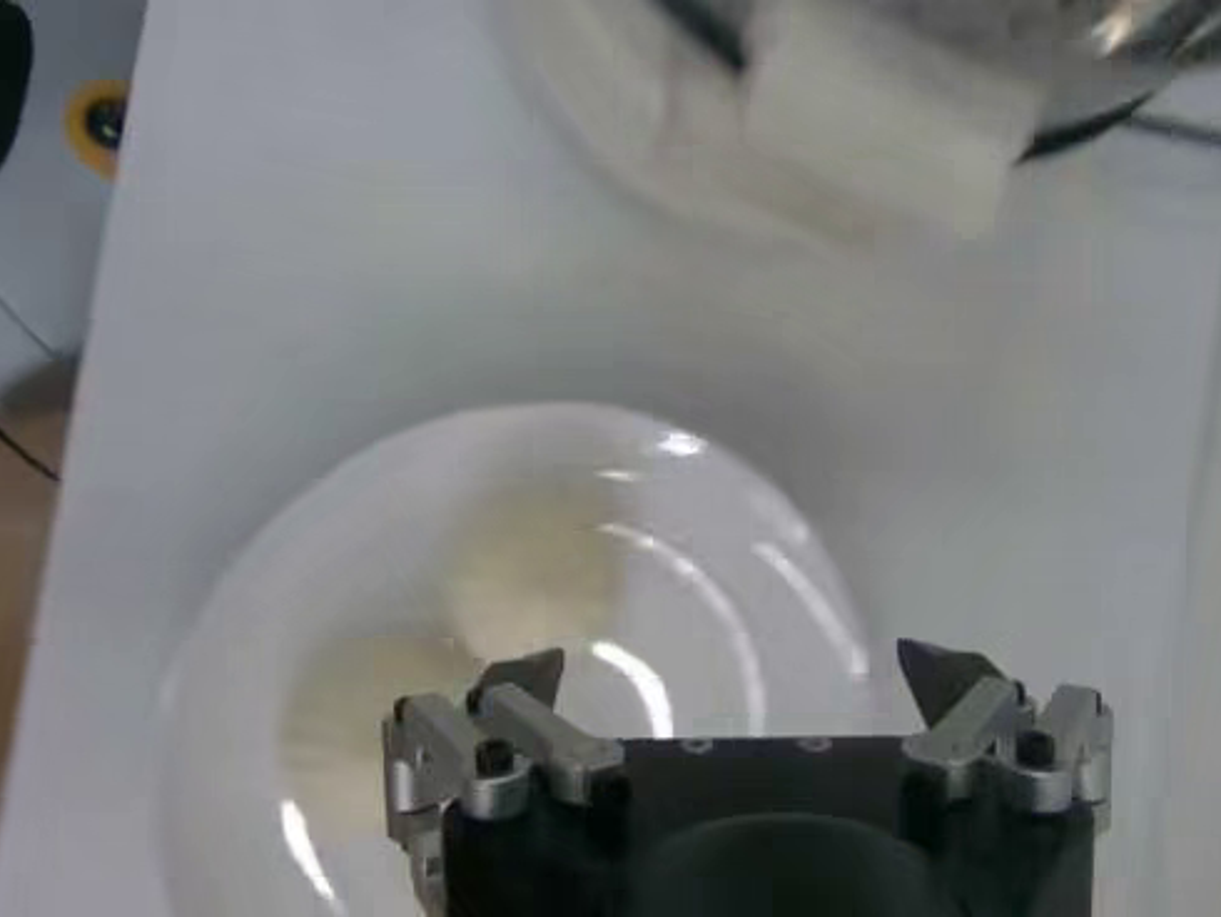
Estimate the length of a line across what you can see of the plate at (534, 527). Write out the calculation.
True span ≈ 28.3 cm
Edges: (160, 776), (796, 513)
Apparent span = √((796 - 160)² + (776 - 513)²) = 688 px
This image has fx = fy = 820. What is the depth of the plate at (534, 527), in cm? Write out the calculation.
Depth = focal length · true span / apparent span = 820 · 28.3 / 688 = 33.7 cm
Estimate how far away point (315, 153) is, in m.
0.349
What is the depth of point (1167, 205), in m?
0.498
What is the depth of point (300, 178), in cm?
34.7
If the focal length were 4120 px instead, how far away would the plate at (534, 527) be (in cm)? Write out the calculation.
Depth = focal length · true span / apparent span = 4120 · 28.3 / 688 = 169.5 cm
